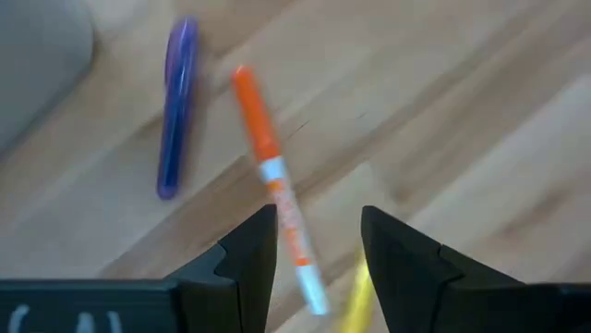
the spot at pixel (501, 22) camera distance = 168mm
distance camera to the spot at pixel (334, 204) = 166mm
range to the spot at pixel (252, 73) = 153mm
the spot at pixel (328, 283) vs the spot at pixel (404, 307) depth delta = 95mm
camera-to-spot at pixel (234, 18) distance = 149mm
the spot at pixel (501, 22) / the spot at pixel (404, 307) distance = 174mm
